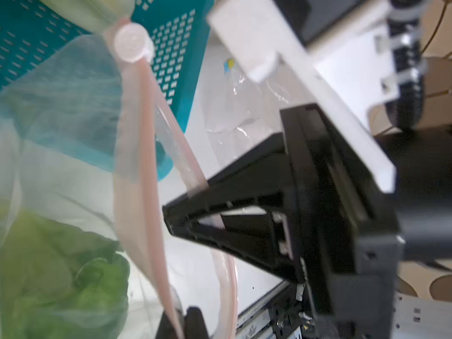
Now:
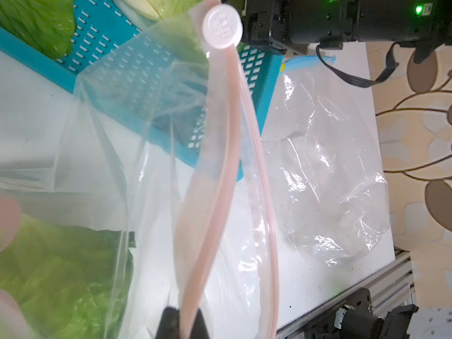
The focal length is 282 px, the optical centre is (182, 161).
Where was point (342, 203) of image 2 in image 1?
hidden
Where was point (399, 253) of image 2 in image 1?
hidden
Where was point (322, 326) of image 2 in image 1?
[284, 300]
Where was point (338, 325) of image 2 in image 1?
[299, 297]
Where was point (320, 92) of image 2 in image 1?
[269, 77]
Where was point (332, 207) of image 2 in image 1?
hidden
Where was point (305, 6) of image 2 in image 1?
moved
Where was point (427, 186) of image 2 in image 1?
hidden
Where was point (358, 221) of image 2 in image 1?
hidden
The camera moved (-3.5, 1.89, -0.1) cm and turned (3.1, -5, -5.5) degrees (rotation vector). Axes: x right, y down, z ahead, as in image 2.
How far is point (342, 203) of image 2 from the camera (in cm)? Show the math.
Same point in image 1: hidden, so can't triangulate
Depth by eye ≈ 55.0 cm
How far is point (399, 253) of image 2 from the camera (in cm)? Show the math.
Same point in image 1: hidden, so can't triangulate
Depth by eye ≈ 68.5 cm
